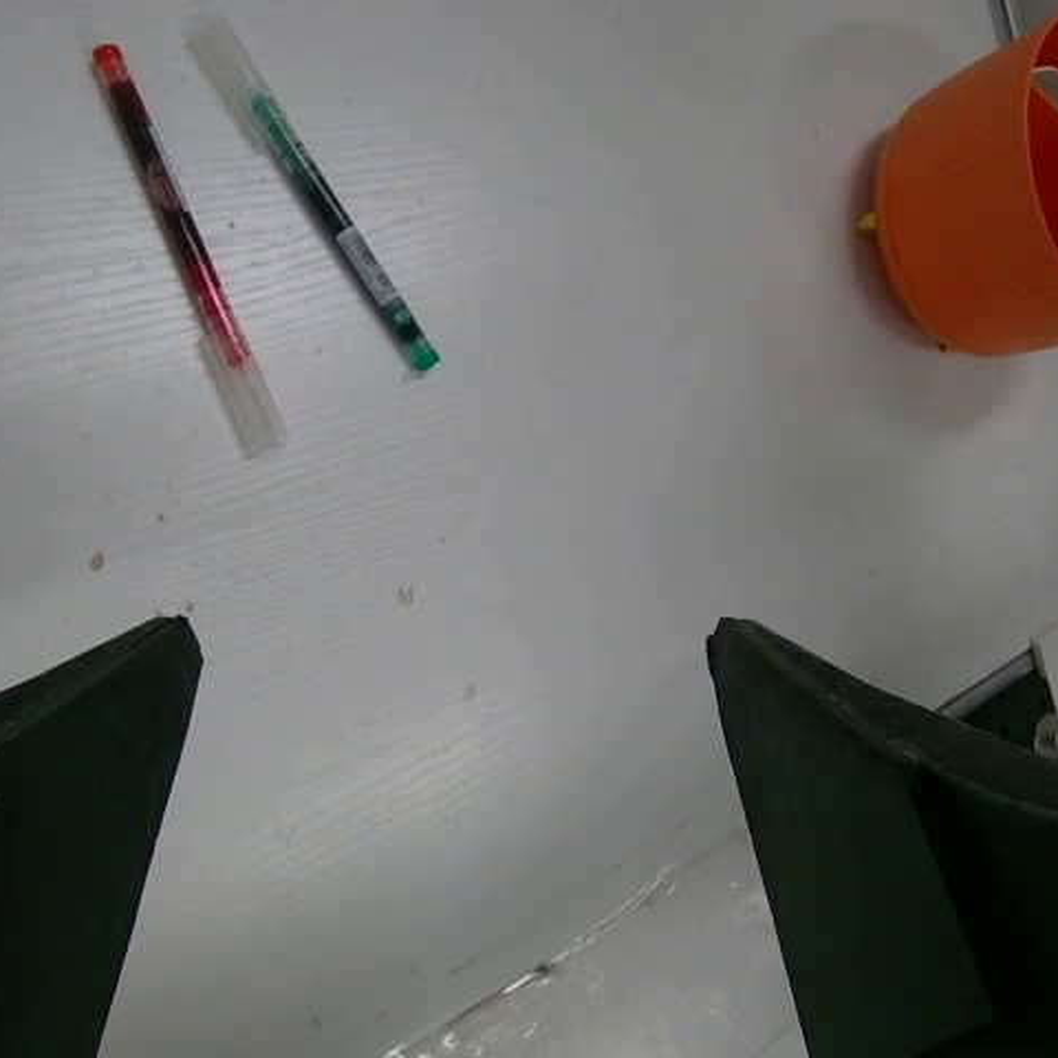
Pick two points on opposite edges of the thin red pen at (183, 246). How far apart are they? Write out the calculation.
Actual size ≈ 14.1 cm
Opposite edges: (99, 45), (268, 447)
Size in pixels = √((268 - 99)² + (447 - 45)²) = 436 px
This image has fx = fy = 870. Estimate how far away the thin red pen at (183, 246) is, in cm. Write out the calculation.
Distance from the camera = focal length · actual size / size in pixels = 870 · 14.1 / 436 = 28.1 cm
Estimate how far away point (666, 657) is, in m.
0.381
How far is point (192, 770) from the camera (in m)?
0.289
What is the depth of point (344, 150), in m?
0.323
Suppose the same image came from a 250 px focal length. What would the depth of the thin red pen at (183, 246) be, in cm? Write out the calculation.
Distance from the camera = focal length · actual size / size in pixels = 250 · 14.1 / 436 = 8.1 cm
